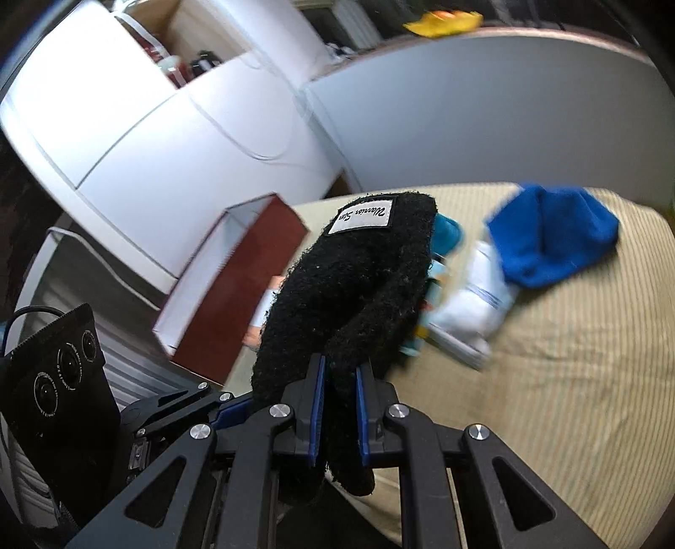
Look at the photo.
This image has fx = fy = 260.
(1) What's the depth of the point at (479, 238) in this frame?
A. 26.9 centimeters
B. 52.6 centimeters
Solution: A.
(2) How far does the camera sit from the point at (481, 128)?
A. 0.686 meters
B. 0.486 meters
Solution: B.
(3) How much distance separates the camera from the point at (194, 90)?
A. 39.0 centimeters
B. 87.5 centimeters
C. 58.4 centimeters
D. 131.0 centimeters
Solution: A.
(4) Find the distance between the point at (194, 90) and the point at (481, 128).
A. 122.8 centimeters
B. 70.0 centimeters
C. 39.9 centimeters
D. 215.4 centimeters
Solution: B.
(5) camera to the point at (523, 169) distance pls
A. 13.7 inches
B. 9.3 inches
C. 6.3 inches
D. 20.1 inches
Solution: D.
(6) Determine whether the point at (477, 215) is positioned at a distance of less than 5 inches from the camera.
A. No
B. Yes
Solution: A.
